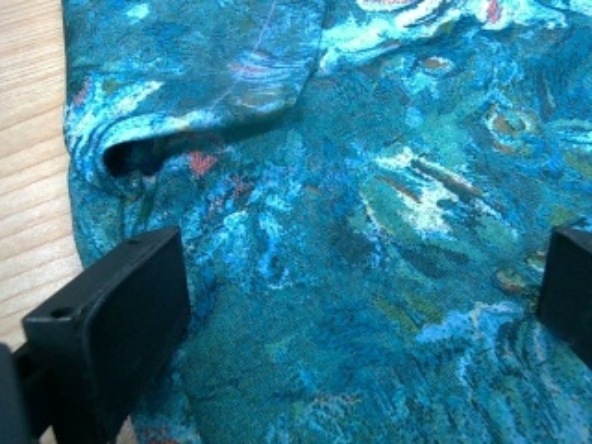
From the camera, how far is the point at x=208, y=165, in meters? 0.114 meters
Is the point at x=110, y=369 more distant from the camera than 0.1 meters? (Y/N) N
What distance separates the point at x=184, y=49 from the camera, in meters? 0.130 meters
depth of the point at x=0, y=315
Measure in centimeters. 10.3 centimeters
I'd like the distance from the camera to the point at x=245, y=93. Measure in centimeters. 12.0 centimeters
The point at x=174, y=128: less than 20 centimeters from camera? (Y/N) Y
